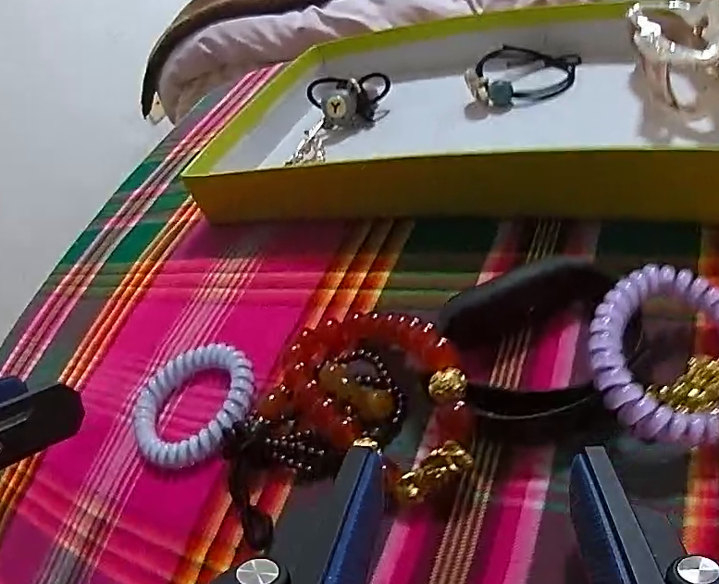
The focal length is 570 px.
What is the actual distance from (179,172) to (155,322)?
0.521 feet

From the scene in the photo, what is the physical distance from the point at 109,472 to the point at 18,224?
1.29 m

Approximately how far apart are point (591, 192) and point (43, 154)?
1.44m

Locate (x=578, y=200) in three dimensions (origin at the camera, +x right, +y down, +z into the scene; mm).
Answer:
(76, -33, 189)

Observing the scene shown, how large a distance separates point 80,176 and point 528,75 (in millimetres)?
1388

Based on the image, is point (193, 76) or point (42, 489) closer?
point (42, 489)

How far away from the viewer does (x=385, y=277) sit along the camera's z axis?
0.22 m

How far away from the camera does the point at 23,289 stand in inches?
48.89

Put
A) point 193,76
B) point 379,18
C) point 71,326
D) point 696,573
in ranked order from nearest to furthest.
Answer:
point 696,573 → point 71,326 → point 379,18 → point 193,76

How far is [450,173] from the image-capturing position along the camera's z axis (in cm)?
20.3

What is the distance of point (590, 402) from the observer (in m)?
0.14

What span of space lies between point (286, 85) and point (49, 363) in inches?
8.60

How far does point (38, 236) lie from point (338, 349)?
1.37 metres

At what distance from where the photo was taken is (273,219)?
27.8cm

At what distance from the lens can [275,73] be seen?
0.46 metres

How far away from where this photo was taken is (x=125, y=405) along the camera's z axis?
0.23 meters

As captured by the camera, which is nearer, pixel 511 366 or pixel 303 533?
pixel 303 533

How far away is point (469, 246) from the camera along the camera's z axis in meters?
0.21

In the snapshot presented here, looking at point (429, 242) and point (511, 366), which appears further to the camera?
point (429, 242)

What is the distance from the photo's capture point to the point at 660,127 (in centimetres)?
21.4

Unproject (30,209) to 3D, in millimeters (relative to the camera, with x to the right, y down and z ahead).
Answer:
(-834, -209, 1249)

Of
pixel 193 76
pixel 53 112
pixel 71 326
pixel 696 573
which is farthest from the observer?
pixel 53 112

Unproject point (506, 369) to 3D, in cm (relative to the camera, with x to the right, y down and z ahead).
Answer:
(4.4, 2.3, 16.5)
